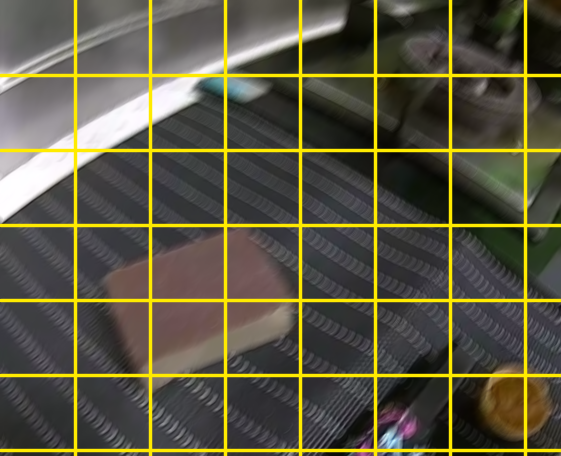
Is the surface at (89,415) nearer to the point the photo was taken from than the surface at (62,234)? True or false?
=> True.
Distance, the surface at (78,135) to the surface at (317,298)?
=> 20.8 centimeters.
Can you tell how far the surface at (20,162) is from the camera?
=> 27.2 centimeters.
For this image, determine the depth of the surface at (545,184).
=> 29.4 centimeters.
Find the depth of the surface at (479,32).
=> 54.9 centimeters.
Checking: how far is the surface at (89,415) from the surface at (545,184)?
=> 32.4 centimeters.
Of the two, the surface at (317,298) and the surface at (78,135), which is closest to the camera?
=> The surface at (317,298).
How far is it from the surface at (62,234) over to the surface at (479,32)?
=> 57.5 centimeters.
